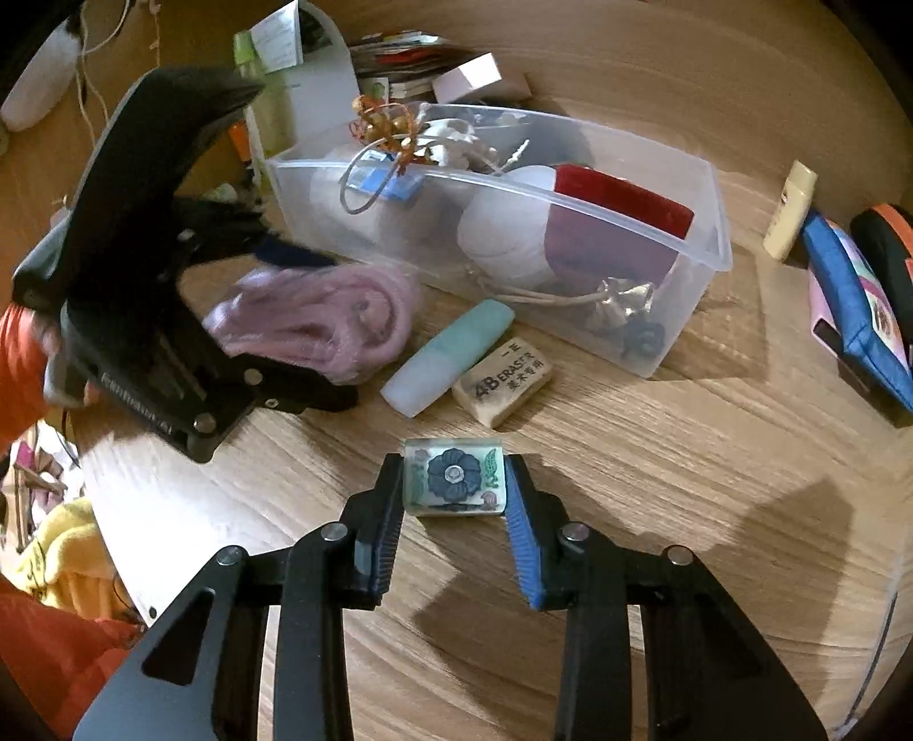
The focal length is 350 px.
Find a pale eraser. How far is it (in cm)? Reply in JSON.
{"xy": [514, 371], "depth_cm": 14.5}
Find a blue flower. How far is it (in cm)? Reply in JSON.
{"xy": [455, 474], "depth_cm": 11.8}
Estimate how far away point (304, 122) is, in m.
0.296
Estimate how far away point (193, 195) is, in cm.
32.6
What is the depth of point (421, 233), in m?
0.166
